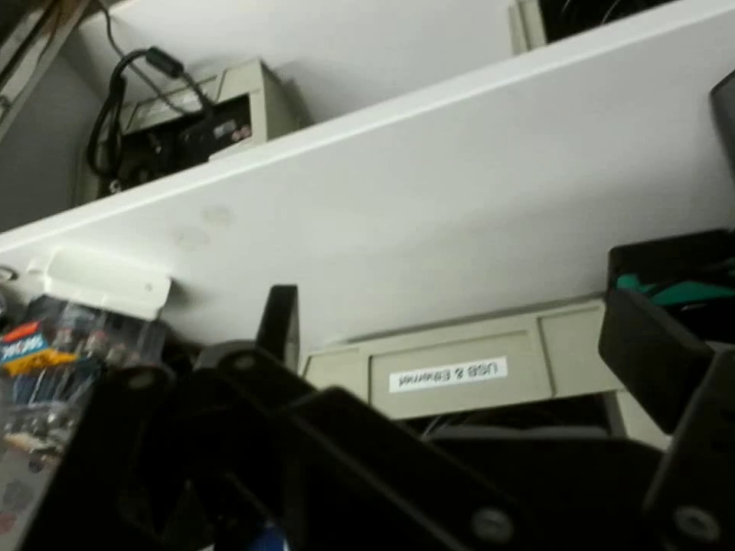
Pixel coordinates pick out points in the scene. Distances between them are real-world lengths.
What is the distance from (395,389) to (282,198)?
0.137m

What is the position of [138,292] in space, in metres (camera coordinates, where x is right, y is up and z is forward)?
(-0.147, -0.011, 0.357)

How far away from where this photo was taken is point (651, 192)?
31.3 centimetres

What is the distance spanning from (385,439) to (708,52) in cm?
24.9

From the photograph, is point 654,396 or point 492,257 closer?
point 654,396

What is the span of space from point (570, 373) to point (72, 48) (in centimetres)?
60.6

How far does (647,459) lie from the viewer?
0.294 feet

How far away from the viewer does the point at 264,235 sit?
34.2 cm

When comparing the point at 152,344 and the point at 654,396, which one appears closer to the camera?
the point at 654,396

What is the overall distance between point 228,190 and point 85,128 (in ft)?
1.326

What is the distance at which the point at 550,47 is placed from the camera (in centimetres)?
25.7

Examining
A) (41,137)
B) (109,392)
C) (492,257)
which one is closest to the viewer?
(109,392)

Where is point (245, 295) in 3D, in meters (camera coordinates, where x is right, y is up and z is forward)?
(-0.086, -0.014, 0.393)

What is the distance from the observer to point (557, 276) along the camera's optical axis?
37.6 centimetres

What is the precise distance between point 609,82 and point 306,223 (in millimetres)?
173

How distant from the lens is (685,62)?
0.251 metres

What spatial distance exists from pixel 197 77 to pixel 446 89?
17.48 inches

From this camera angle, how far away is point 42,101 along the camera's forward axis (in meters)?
0.563

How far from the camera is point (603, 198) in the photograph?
0.318m

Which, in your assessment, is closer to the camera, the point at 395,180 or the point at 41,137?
the point at 395,180

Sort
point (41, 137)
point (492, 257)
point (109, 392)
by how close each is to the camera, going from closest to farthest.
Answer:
point (109, 392) → point (492, 257) → point (41, 137)

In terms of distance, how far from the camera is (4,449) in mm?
380

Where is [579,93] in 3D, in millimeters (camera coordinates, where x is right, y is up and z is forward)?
(98, 84, 263)
